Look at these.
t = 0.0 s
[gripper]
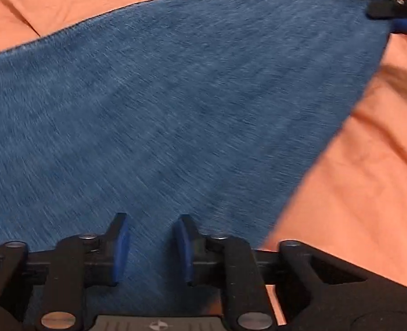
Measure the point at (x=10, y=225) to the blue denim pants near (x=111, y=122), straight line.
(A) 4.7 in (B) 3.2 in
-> B
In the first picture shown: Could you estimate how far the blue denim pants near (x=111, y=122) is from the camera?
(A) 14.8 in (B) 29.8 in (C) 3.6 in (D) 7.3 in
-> D
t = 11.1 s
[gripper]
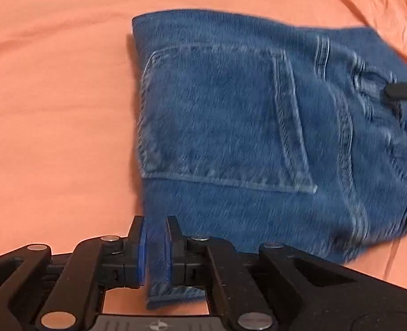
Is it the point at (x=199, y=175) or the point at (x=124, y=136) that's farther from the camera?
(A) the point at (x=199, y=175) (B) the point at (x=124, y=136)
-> B
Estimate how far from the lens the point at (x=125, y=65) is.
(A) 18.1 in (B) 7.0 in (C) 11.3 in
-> C
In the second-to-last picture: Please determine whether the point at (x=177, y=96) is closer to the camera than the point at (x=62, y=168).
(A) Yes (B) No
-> B
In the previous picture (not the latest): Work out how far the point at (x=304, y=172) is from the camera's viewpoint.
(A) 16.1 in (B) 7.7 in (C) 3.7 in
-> B
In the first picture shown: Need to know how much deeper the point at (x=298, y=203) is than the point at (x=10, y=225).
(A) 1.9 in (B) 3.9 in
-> A
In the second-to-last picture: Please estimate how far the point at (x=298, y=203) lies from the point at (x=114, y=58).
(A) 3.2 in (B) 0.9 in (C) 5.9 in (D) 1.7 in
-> C
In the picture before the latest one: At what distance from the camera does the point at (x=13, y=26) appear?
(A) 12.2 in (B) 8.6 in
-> B
